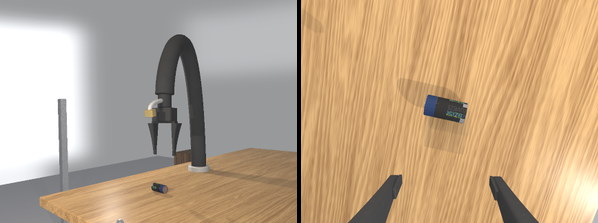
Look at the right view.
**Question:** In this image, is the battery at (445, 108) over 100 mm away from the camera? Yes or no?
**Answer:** yes

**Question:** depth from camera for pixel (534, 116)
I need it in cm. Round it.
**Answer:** 24 cm

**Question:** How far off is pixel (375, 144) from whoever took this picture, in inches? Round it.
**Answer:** 10 in

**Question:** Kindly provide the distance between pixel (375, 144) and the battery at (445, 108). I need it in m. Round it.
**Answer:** 0.11 m

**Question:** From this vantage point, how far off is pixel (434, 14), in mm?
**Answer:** 225 mm

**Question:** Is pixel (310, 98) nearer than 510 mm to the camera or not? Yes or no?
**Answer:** yes

